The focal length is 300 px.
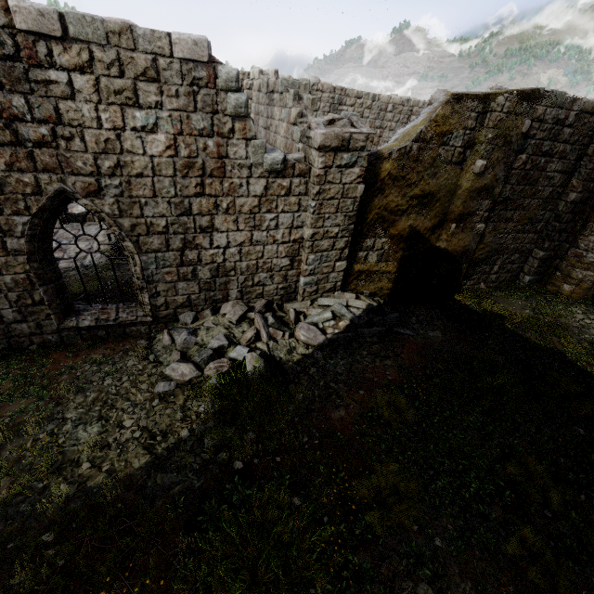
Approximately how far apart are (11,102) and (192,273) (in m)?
4.26

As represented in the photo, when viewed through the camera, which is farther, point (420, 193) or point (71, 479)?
point (420, 193)

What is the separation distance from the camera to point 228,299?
27.3 feet

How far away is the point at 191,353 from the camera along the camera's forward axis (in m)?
7.13

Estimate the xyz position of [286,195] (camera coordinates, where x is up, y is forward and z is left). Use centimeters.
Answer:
(246, 719, 26)

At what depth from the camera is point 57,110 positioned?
5.18 metres

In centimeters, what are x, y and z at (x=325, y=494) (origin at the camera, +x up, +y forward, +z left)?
(-309, 465, -44)

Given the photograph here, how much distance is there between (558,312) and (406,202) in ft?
22.9

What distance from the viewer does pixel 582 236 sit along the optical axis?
10664 millimetres

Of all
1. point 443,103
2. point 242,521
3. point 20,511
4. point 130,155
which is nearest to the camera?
point 242,521

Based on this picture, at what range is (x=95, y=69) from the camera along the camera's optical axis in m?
5.05

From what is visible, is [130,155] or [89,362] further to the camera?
[89,362]

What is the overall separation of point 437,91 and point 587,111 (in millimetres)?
5410

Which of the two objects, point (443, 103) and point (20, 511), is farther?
point (443, 103)

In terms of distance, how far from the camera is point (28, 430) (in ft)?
17.7

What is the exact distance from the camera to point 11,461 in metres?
4.93

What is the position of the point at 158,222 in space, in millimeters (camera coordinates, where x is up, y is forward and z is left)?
(1673, 6652, 3108)

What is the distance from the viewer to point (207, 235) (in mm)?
7137

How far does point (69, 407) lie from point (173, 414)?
6.78 feet

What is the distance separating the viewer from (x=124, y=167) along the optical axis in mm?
5918

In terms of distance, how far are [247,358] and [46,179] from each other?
17.2 feet

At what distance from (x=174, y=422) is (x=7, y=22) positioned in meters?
6.98

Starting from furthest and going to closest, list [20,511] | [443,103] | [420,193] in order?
[420,193]
[443,103]
[20,511]
